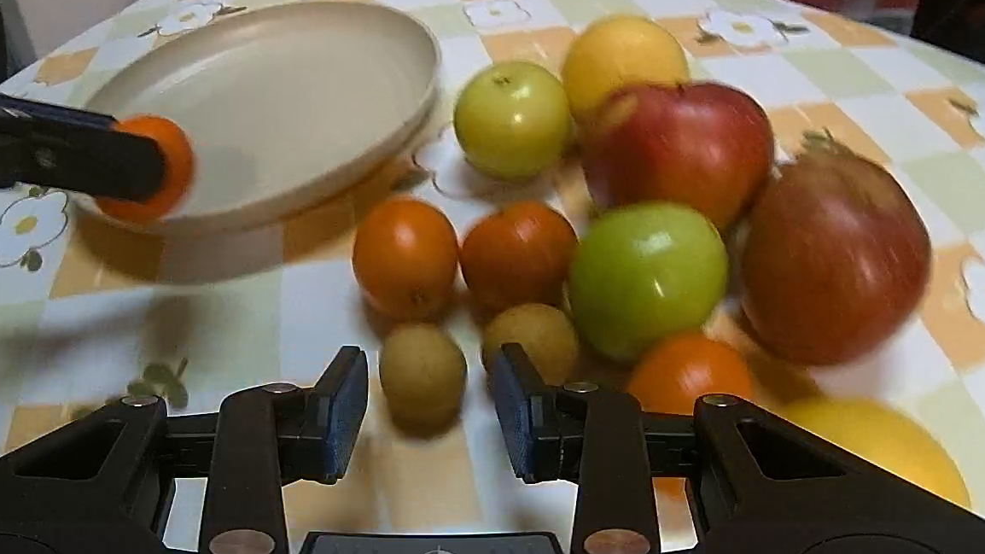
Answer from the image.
Input: Ranking the objects by how close they appear to the image's bottom edge, closest first, does the small brown round fruit near column 424, row 370 rank above the tangerine near column 405, row 254?
Output: Yes
Input: Scanning this photo from top to bottom, which of the small brown round fruit near column 424, row 370 or the tangerine near column 405, row 254 do you reach last?
Output: The small brown round fruit
Input: In an unaltered print of this photo, which half, left or right, should you tell a friend to check for the part of the plate near column 291, row 101?
Output: Left
